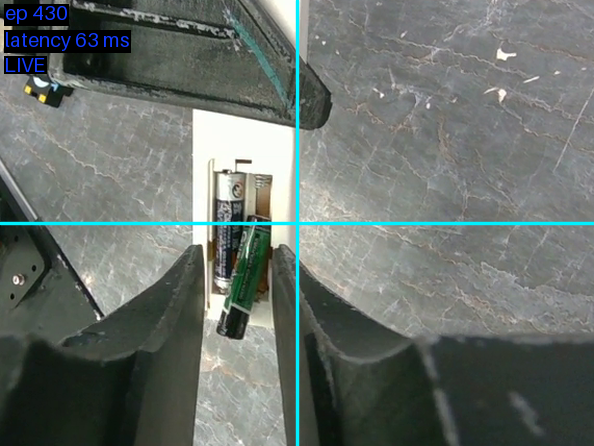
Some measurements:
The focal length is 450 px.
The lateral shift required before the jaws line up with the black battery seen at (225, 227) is 0.4 centimeters to the left.
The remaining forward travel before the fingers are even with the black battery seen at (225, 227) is 1.0 centimeters.
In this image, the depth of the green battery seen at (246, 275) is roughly 15.2 centimeters.
